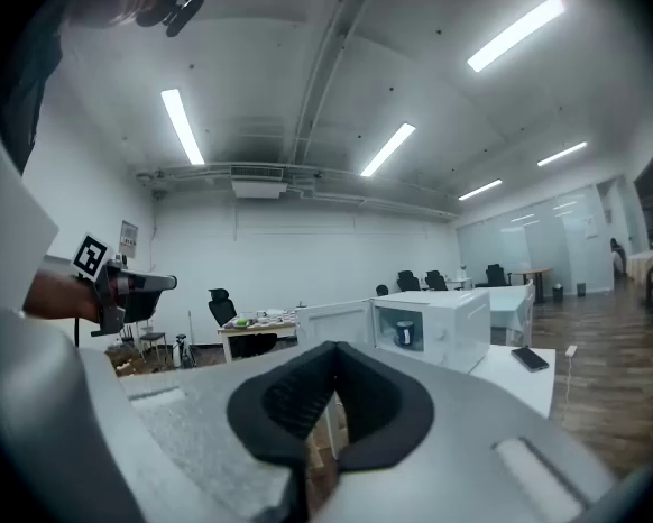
I'd like the distance from the camera to the cup. Roughly 0.66m.
